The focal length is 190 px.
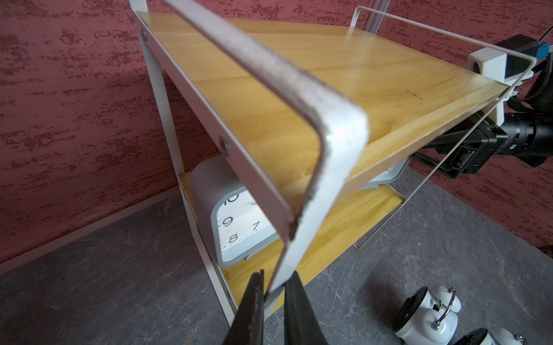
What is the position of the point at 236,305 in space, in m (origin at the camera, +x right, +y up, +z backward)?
(-0.035, -0.119, -0.183)

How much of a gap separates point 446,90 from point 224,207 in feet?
0.689

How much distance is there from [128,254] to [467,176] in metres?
0.927

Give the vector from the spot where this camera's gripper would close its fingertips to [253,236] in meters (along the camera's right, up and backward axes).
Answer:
(-0.021, -0.013, -0.104)

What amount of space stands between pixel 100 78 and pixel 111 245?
261 mm

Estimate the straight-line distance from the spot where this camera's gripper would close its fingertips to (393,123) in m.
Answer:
0.103

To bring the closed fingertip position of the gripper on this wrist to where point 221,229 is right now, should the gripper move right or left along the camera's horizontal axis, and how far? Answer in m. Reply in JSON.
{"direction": "left", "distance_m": 0.045}

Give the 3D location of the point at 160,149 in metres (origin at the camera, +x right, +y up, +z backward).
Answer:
(-0.232, 0.041, -0.396)

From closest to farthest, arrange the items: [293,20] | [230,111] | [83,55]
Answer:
[230,111] < [83,55] < [293,20]

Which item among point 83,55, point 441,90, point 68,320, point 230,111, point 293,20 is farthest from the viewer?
point 293,20

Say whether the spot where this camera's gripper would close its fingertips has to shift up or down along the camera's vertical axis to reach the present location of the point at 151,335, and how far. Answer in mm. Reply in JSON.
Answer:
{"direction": "down", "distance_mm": 168}

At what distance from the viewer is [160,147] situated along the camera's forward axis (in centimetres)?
39.4

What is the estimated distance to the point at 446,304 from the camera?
27.5 cm

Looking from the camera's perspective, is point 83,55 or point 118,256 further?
point 118,256

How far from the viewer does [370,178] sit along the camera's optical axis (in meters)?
0.087

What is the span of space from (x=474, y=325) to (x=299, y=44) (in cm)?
54.1

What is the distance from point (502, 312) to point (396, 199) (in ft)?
1.122

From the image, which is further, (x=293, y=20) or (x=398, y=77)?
(x=293, y=20)

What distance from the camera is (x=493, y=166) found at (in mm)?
568

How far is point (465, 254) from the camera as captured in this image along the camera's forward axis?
461 millimetres

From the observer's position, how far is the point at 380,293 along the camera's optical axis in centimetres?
36.8

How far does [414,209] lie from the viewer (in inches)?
21.00

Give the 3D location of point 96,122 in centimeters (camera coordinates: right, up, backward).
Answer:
(-27.3, 7.0, -29.7)

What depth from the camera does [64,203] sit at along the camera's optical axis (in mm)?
333

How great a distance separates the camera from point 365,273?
388 mm

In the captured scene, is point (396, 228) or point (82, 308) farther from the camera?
point (396, 228)

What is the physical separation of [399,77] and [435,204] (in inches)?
21.94
